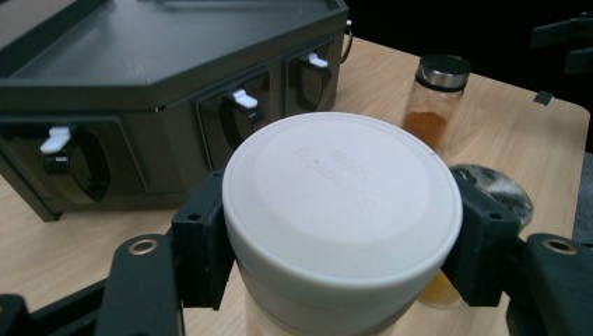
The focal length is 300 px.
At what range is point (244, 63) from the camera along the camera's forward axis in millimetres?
259

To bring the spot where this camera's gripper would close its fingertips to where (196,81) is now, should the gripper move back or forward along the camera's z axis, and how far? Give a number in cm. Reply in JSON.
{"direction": "forward", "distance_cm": 11.6}

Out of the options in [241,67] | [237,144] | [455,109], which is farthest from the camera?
[455,109]

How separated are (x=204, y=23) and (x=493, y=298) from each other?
0.37 metres

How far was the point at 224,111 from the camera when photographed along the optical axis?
0.849 ft

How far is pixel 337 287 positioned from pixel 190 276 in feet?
0.12

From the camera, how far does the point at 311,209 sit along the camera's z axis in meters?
0.07

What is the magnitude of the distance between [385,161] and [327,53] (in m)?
0.30

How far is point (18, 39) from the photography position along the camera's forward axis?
250 mm

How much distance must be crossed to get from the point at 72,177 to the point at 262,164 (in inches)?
8.05

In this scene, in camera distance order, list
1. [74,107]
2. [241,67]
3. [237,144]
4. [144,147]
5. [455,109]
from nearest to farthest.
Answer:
[74,107] → [144,147] → [241,67] → [237,144] → [455,109]

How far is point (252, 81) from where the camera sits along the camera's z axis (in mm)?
270

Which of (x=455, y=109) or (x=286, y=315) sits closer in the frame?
(x=286, y=315)

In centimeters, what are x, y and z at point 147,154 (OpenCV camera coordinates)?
(-11.9, -1.1, 24.1)

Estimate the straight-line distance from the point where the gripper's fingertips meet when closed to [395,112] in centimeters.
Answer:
37.6

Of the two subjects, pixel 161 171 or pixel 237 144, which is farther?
pixel 237 144

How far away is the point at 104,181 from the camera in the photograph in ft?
0.81

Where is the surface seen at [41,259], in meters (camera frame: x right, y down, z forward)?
(-0.217, 0.078, 0.256)

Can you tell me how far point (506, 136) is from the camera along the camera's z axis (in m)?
0.42

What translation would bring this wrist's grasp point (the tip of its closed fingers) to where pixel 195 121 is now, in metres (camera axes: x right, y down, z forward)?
(-0.091, -0.046, 0.131)

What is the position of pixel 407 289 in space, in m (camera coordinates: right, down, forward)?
(0.022, 0.024, 0.061)

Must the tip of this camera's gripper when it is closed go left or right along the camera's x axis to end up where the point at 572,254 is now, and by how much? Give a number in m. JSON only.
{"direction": "right", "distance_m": 0.047}

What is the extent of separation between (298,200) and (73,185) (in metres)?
0.22

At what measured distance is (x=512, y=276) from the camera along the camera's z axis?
0.07 meters

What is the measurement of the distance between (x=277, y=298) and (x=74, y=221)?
0.30 metres

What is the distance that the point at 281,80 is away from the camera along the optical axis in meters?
0.31
